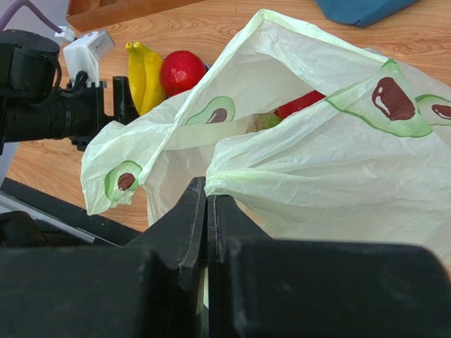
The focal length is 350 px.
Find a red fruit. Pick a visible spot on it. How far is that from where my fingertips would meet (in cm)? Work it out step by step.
Where the fingertips would meet: at (204, 188), depth ≈ 14.9 cm
Red fruit: at (183, 68), depth ≈ 53.5 cm
Forward = object depth − fingertip depth = 53.5 − 14.9 = 38.6 cm
Right of the fingertips ≈ -3.5 cm
Down from the fingertips ≈ -14.1 cm
Total distance = √(forward² + right² + down²) = √(38.6² + (-3.5)² + (-14.1)²) = 41.2 cm
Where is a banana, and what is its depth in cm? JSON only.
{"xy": [152, 70], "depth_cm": 57.7}
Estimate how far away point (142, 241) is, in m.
0.09
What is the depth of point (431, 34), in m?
0.47
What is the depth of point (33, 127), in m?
0.38
